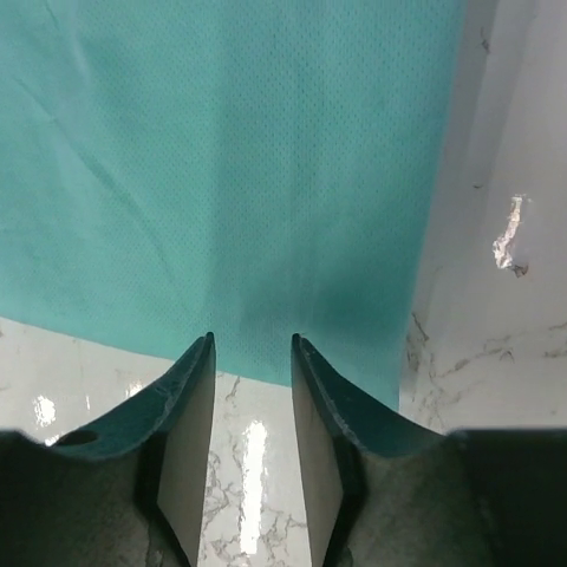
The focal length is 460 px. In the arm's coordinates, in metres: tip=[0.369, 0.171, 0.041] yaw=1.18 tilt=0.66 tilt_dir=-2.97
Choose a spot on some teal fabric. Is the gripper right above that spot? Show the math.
Teal fabric: at (139, 176)
Spot straight below the gripper: (265, 334)
Offset right in the image ≈ -0.042 m
Offset up in the image ≈ 0.053 m
Image right, in the arm's axes = (cos(yaw), sin(yaw)) = (cos(1.18), sin(1.18)) = (0.381, 0.925)
Image up, in the arm's axes = (-sin(yaw), cos(yaw)) = (-0.925, 0.381)
Move = offset right × image right + offset up × image up = -0.042 × (0.381, 0.925) + 0.053 × (-0.925, 0.381) = (-0.065, -0.019) m
Target = tip + move = (0.369, 0.171) + (-0.065, -0.019) = (0.304, 0.152) m
Length of the move = √((-0.065)² + (-0.019)²) = 0.068 m
Lined up (within 0.02 m)? 0.068 ≥ 0.02, so no
